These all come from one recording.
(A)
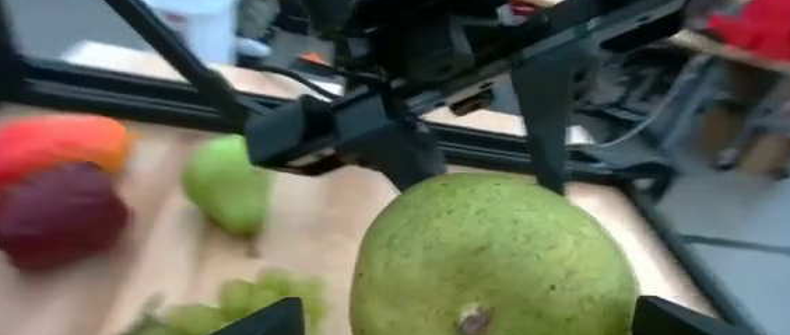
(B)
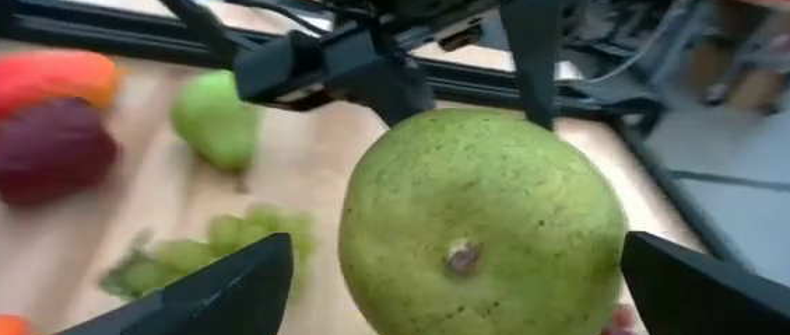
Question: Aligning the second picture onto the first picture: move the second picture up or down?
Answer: down

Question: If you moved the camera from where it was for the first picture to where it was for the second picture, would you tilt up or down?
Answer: down

